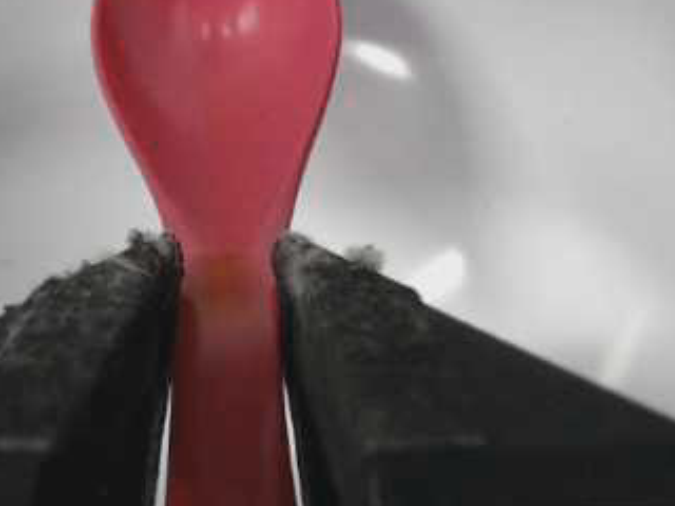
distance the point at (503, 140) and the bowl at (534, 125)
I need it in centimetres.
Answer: 0.7 centimetres
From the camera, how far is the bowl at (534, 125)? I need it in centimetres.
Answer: 23.2 centimetres
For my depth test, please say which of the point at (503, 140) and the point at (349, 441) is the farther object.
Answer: the point at (503, 140)
